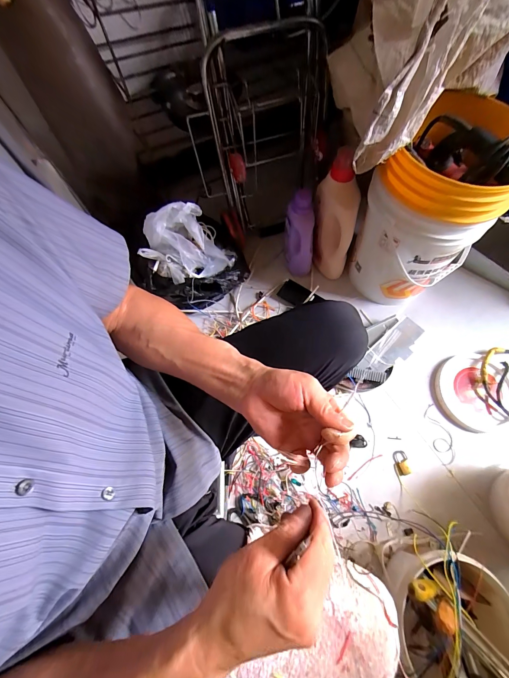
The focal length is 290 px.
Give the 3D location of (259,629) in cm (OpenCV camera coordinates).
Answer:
(0.5, 20.3, 20.5)

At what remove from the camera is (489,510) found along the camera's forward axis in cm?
66.9

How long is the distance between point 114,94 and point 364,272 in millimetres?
815

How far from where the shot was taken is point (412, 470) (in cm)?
72.5

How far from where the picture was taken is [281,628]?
202 millimetres

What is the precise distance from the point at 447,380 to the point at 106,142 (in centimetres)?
113.4

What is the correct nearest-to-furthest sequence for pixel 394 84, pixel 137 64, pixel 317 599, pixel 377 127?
1. pixel 317 599
2. pixel 394 84
3. pixel 377 127
4. pixel 137 64

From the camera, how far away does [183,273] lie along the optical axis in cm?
88.0

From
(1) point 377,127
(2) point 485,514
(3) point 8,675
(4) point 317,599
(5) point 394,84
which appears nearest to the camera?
(4) point 317,599

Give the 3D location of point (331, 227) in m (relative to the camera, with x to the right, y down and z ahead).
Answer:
(0.223, -0.313, 0.809)

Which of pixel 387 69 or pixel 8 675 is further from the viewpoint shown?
pixel 387 69

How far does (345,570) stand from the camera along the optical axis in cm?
39.5

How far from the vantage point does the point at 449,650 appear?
0.477 metres

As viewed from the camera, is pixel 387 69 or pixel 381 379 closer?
pixel 387 69

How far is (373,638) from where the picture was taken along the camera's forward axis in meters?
0.341

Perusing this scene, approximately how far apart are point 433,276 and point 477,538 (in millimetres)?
661

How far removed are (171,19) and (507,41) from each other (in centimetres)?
78.7

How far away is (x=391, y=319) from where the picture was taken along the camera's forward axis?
34.20 inches

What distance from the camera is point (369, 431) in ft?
2.552

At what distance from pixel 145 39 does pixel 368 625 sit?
1351 millimetres

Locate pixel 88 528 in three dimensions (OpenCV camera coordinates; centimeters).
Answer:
(-14.4, 16.7, 27.1)

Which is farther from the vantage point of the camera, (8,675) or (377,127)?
(377,127)

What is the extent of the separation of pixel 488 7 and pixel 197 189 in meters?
0.772
